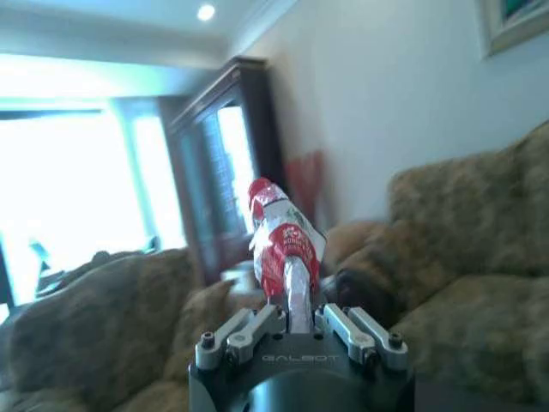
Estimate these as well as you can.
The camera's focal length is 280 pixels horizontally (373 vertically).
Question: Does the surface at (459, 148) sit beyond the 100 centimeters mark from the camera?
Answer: Yes.

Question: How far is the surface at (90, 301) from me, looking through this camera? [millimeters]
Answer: 1507 millimeters.

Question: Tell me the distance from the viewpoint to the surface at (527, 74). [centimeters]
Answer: 159.1 centimeters.

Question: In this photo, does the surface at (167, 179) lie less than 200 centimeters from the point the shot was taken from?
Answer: No.

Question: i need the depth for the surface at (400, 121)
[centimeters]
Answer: 212.0 centimeters.

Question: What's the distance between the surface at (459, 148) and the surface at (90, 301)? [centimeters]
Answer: 237.3 centimeters.

